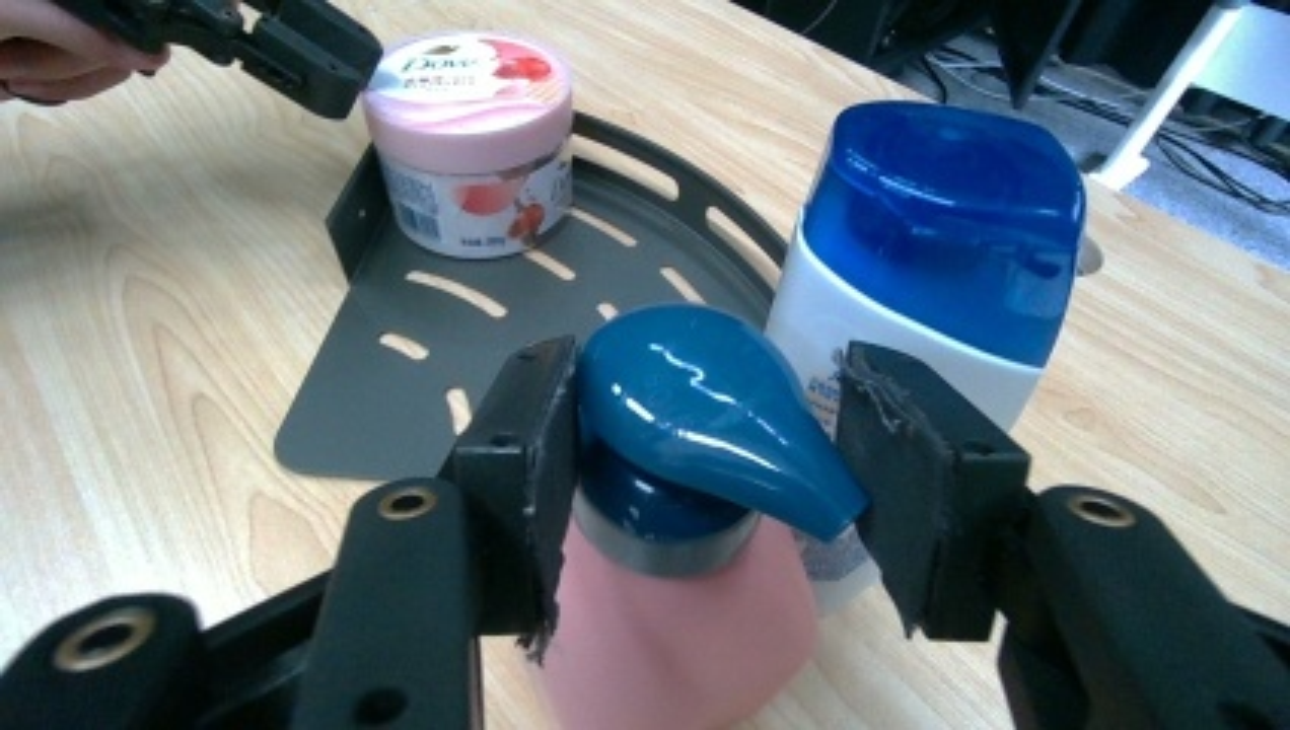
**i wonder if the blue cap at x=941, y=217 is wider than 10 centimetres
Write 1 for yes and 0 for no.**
0

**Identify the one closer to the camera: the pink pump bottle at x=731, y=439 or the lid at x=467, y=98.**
The pink pump bottle, it seems.

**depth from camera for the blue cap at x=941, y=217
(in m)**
About 0.103 metres.

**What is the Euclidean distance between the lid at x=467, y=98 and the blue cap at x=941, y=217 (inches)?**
It comes to 9.5 inches.

